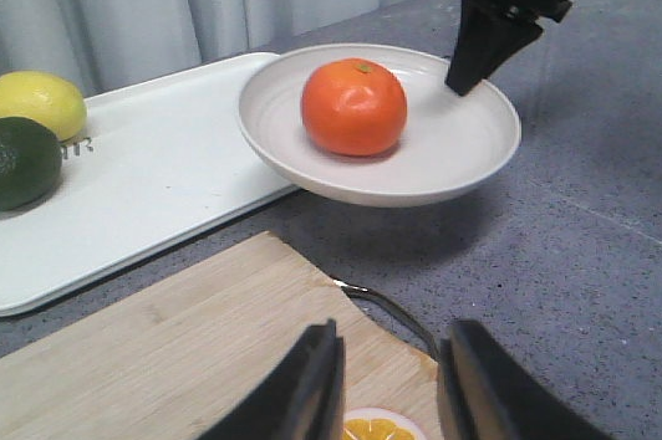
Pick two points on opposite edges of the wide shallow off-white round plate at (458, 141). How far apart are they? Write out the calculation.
Physical size: about 18.9 cm
Edge pixels: (240, 108), (519, 143)
Size in pixels = sqrt((519 - 240)^2 + (143 - 108)^2) = 281 px
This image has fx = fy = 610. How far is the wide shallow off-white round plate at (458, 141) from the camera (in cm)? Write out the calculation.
Depth = focal length * physical size / size in pixels = 610 * 18.9 / 281 = 41.0 cm
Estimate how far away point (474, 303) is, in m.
0.399
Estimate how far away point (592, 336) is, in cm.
37.6
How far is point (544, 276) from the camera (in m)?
0.419
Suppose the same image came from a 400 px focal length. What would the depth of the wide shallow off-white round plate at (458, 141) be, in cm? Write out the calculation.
Depth = focal length * physical size / size in pixels = 400 * 18.9 / 281 = 26.9 cm
